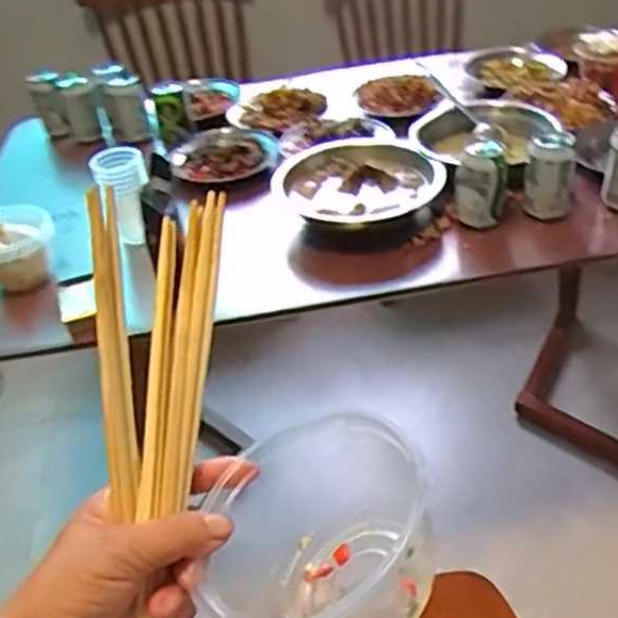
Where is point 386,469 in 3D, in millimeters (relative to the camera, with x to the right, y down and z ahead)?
(40, 82, 375)

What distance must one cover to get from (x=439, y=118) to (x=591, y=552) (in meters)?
0.906

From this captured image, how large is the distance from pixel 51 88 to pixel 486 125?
0.799 m

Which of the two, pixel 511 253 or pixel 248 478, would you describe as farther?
pixel 511 253

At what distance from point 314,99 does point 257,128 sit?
175mm

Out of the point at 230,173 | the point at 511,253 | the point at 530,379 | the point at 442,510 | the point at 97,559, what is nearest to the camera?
the point at 97,559

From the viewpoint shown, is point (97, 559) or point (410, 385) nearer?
point (97, 559)

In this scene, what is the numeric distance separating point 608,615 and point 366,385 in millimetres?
796

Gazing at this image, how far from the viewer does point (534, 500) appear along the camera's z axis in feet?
5.073

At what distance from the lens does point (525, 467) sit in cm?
162.0

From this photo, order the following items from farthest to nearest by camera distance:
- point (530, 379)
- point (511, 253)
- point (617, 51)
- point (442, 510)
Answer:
1. point (530, 379)
2. point (442, 510)
3. point (617, 51)
4. point (511, 253)

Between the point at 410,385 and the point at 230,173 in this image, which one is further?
the point at 410,385

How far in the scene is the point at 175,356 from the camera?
1.209 ft

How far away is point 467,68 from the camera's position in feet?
4.924

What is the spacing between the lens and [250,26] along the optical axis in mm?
2087

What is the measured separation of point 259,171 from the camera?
1.233 m

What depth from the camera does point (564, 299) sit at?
6.177 feet

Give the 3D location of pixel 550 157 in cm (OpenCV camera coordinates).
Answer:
(33.7, -21.2, 101.9)

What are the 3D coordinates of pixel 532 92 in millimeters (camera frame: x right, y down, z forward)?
(407, -395, 1333)

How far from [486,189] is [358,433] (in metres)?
0.708

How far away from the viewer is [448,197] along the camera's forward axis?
3.480 ft

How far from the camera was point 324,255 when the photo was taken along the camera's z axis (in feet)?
3.513

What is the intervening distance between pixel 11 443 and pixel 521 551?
49.17 inches
